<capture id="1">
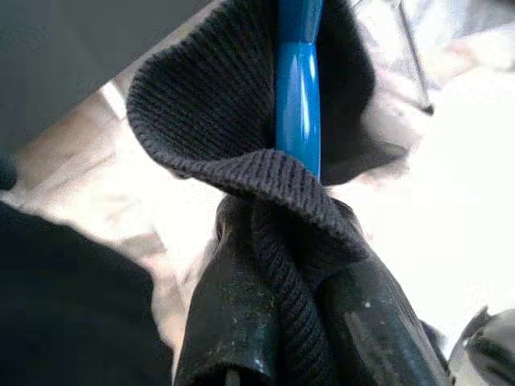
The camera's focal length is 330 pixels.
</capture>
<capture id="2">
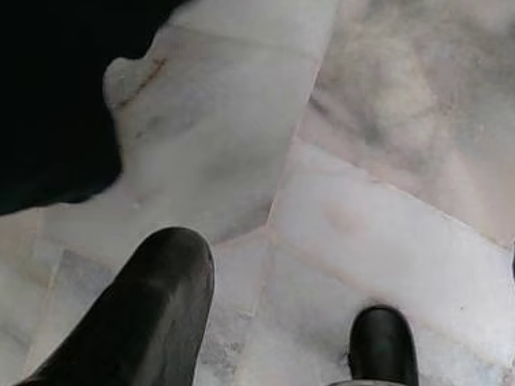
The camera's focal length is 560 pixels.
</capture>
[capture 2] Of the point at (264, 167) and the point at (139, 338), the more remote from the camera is the point at (264, 167).
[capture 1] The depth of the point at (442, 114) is 36 in.
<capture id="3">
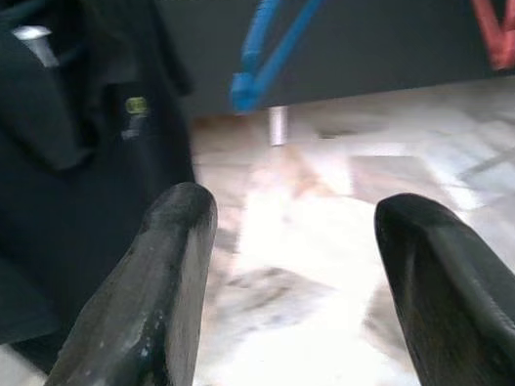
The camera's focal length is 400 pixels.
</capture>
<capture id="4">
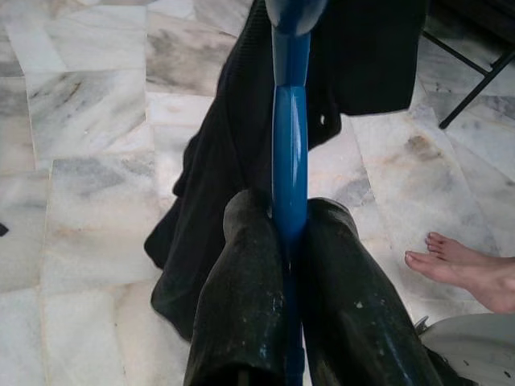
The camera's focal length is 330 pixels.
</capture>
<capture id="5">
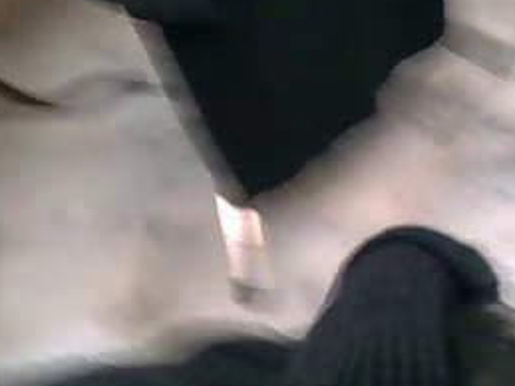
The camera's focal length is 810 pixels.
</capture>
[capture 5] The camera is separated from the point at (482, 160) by 41 in.
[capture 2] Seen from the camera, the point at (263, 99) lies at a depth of 26 in.
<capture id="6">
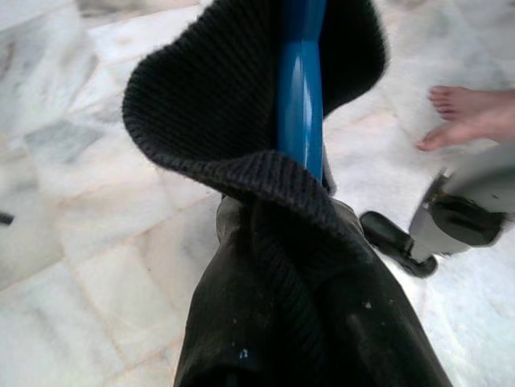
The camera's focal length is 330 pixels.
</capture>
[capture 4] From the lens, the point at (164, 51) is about 42 in away.
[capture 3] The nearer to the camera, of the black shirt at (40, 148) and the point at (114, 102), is the black shirt at (40, 148).
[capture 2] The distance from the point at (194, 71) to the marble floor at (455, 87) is 12 in.
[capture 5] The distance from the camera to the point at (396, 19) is 38 in.
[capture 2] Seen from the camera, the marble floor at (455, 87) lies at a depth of 24 in.
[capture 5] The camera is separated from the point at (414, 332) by 3 in.
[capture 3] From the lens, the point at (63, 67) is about 15 in away.
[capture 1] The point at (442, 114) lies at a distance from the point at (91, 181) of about 40 in.
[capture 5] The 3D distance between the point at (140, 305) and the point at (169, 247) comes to 4 in.
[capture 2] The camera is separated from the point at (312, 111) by 25 in.
